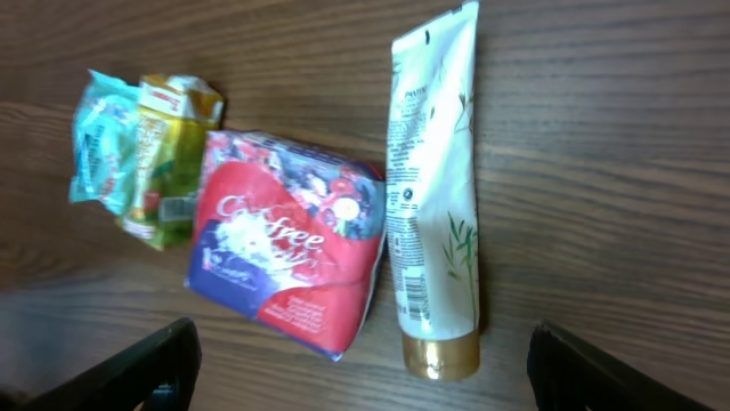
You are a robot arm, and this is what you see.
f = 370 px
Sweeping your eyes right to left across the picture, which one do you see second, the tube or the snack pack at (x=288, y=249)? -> The snack pack
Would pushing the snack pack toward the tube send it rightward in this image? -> Yes
